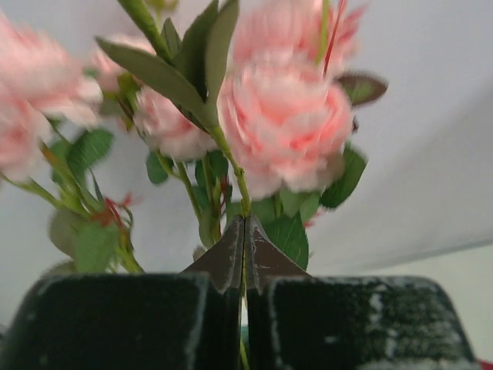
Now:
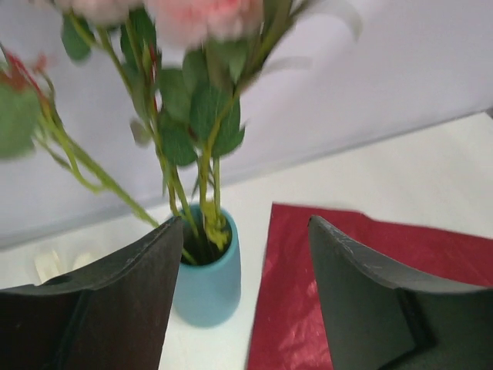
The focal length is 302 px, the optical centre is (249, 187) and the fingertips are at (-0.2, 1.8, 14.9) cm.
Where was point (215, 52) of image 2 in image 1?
[287, 199]
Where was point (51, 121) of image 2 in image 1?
[126, 249]
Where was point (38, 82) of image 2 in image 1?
[121, 217]
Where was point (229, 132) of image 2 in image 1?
[297, 260]
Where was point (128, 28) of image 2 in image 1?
[203, 164]
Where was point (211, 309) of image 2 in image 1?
out of view
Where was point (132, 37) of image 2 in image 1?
[207, 170]
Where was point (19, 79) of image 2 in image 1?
[108, 215]
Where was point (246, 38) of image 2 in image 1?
[320, 189]
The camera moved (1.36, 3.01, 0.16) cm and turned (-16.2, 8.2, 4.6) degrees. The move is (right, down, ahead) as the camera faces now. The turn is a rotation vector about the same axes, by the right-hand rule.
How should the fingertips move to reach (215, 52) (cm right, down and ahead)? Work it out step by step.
Match in image 1: (287, 199)
Lens distortion: small
Without the rotation = (287, 199) rotated by (16.2, -8.2, -4.6) degrees = (241, 111)
Parallax in y = 111 − 52 = 59 px
Pixels from centre = 111 − 187 = -76 px
Depth = (focal length × move down − pixels from centre × move ahead) / parallax = (302 × 3.01 − (-76) × 0.16) / 59 = (909.02 − (-12.16)) / 59 = 921.18 / 59 = 15.6 cm
Right of the camera = (x − centre x) × depth / focal length = (215 − 249) × 15.6 / 302 = -1.8 cm
Down from the camera = (y − centre y) × depth / focal length = (52 − 187) × 15.6 / 302 = -7.0 cm
From the fingertips = (right, down, depth) − fingertips = (-1.8, -7.0, 15.6) − (-0.2, 1.8, 14.9) = (-1.6, -8.8, 0.7) cm
Between the fingers? no
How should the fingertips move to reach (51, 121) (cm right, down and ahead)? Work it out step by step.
Match in image 1: (126, 249)
Lens distortion: small
Without the rotation = (126, 249) rotated by (16.2, -8.2, -4.6) degrees = (78, 176)
Parallax in y = 176 − 121 = 55 px
Pixels from centre = 176 − 187 = -11 px
Depth = (focal length × move down − pixels from centre × move ahead) / parallax = (302 × 3.01 − (-11) × 0.16) / 55 = (909.02 − (-1.76)) / 55 = 910.78 / 55 = 16.6 cm
Right of the camera = (x − centre x) × depth / focal length = (51 − 249) × 16.6 / 302 = -10.9 cm
Down from the camera = (y − centre y) × depth / focal length = (121 − 187) × 16.6 / 302 = -3.6 cm
From the fingertips = (right, down, depth) − fingertips = (-10.9, -3.6, 16.6) − (-0.2, 1.8, 14.9) = (-10.7, -5.4, 1.7) cm
Between the fingers? no
